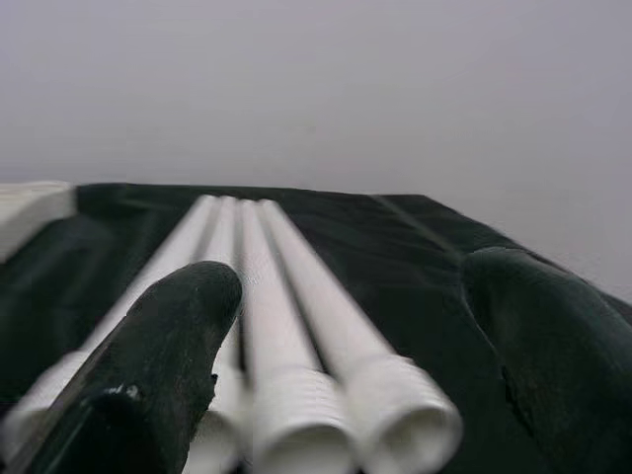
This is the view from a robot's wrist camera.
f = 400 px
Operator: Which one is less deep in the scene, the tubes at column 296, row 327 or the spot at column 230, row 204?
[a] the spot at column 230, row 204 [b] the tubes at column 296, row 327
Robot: b
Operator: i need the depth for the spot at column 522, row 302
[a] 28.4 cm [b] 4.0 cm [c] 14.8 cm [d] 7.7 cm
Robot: d
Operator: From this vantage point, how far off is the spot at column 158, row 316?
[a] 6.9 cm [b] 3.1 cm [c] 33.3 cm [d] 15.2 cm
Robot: a
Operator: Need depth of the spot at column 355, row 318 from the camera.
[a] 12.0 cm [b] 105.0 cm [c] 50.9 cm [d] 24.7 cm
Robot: d
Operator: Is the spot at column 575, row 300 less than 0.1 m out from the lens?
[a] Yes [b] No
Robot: a
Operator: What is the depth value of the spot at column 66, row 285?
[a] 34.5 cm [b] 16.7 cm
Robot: a
